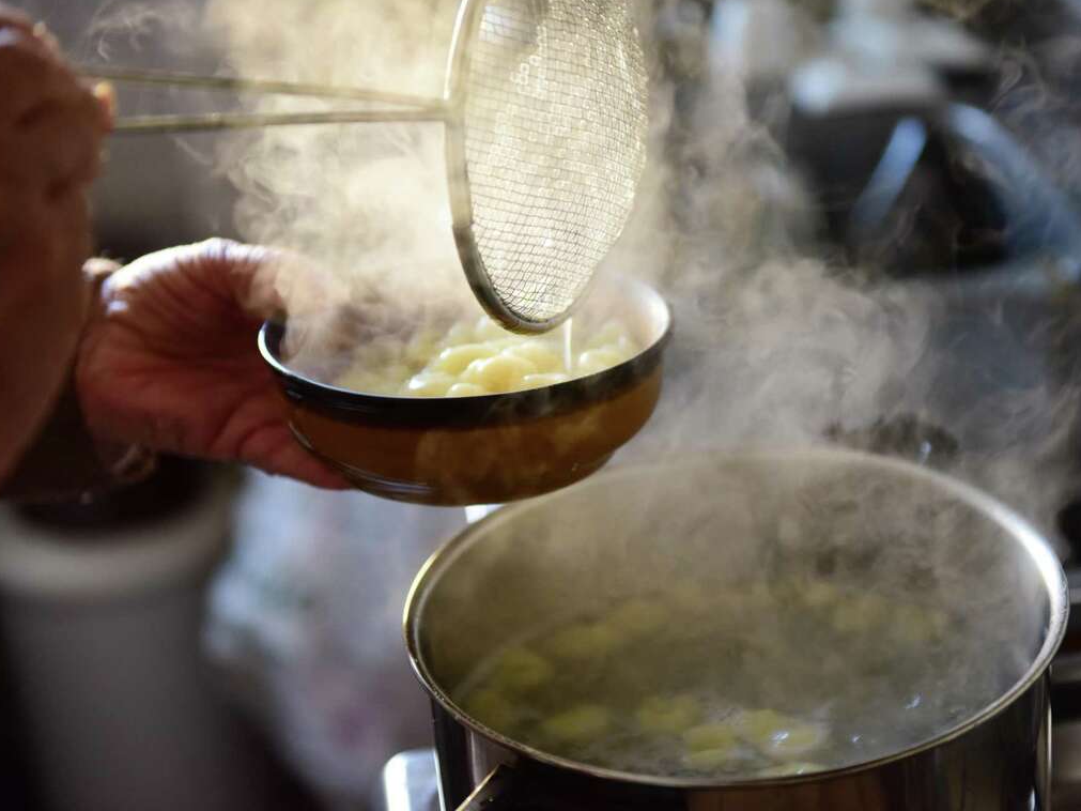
Query: Quick one: the surface at 211,407 nearer the lens than the bowl dark rim at pixel 469,404?
Result: No
Query: Which one is less deep in the scene, the surface at 549,399 or the surface at 674,654? Use a full sentence.
Result: Of the surface at 549,399 and the surface at 674,654, nearest the camera position is the surface at 549,399.
Query: Estimate depth: the surface at 495,233. Give it in centimeters. Use a full sentence.
Result: In camera coordinates, the surface at 495,233 has a depth of 74.1 cm.
Query: how far is it the bowl dark rim at pixel 469,404 to the surface at 674,654
Give it in centimeters. Use a full sentence.
Result: distance from the bowl dark rim at pixel 469,404 to the surface at 674,654 is roughly 19.1 cm
